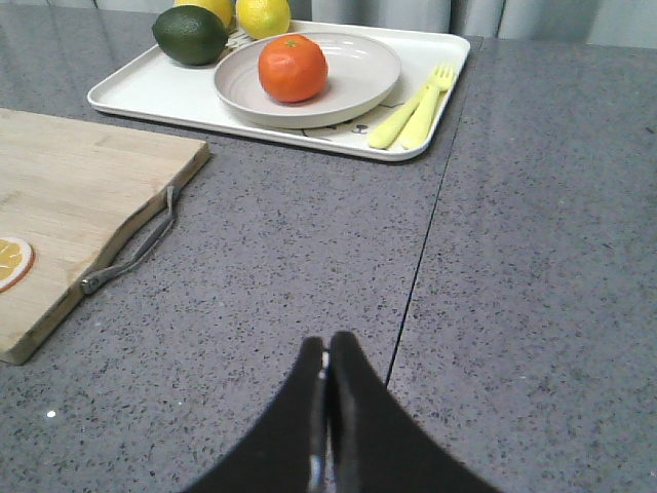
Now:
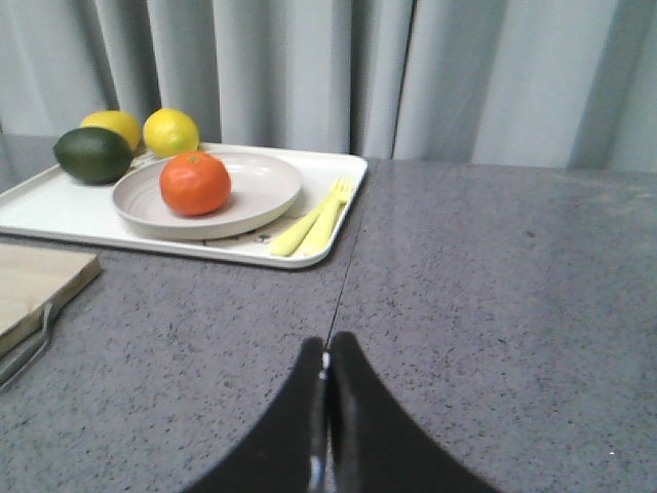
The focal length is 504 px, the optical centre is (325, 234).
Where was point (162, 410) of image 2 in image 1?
[279, 288]
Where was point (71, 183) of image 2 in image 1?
[171, 64]
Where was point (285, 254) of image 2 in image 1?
[383, 146]
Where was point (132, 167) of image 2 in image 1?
[227, 48]
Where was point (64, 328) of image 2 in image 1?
[185, 208]
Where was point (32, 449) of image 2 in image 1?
[173, 313]
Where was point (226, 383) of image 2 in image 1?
[333, 268]
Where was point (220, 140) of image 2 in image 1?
[310, 16]
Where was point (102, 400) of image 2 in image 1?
[226, 275]
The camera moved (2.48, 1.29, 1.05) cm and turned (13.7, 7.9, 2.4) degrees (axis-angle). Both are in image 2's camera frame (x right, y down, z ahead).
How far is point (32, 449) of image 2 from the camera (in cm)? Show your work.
In image 1: (173, 313)
Lens distortion: small
With the camera's turn undone = (173, 313) rotated by (-13.7, -7.9, -2.4) degrees = (85, 461)
Shift in x = 85 - 32 = 53 px
Pixels from centre = 85 - 325 = -240 px
Depth = (focal length * move right - pixels from centre * move ahead) / shift = (504 * 2.48 - (-240) * 1.05) / 53 = (1249.92 - (-252)) / 53 = 1501.92 / 53 = 28.3 cm
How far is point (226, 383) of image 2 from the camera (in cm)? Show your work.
In image 1: (333, 268)
Lens distortion: small
With the camera's turn undone = (333, 268) rotated by (-13.7, -7.9, -2.4) degrees = (266, 395)
Shift in x = 266 - 226 = 40 px
Pixels from centre = 266 - 325 = -59 px
Depth = (focal length * move right - pixels from centre * move ahead) / shift = (504 * 2.48 - (-59) * 1.05) / 40 = (1249.92 - (-61.95)) / 40 = 1311.87 / 40 = 32.8 cm
